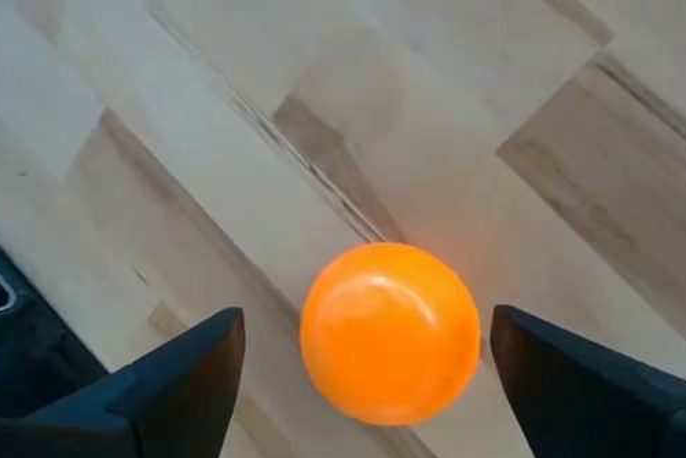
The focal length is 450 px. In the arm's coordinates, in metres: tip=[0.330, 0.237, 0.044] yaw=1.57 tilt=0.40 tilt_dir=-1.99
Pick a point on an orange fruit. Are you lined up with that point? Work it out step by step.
Orange fruit: at (391, 330)
Spot straight below the gripper: (369, 326)
Error right in the picture ≈ 0.006 m
Error up in the picture ≈ 0.000 m
Picture right, in the arm's axes = (cos(yaw), sin(yaw)) = (cos(1.57), sin(1.57)) = (0.001, 1.000)
Picture up, in the arm's axes = (-sin(yaw), cos(yaw)) = (-1.000, 0.001)
Move = error right × picture right + error up × picture up = 0.006 × (0.001, 1.000) + 0.000 × (-1.000, 0.001) = (0.000, 0.006) m
Goal = tip + move = (0.330, 0.237) + (0.000, 0.006) = (0.330, 0.243) m
Length of the move = √(0.000² + 0.006²) = 0.006 m
Lined up (within 0.02 m)? 0.006 < 0.02, so yes
